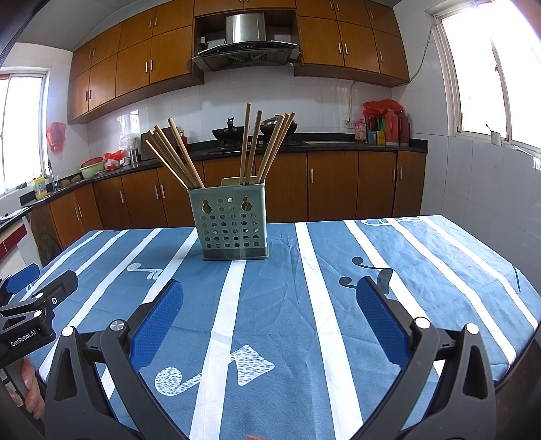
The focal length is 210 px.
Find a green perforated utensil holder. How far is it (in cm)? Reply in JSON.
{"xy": [230, 217], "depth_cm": 35.9}
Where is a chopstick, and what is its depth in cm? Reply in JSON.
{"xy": [198, 180], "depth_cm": 32.7}
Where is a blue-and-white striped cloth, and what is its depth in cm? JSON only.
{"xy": [271, 350], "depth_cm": 20.6}
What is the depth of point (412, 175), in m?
1.52
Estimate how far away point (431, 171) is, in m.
1.44
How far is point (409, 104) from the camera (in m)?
1.51
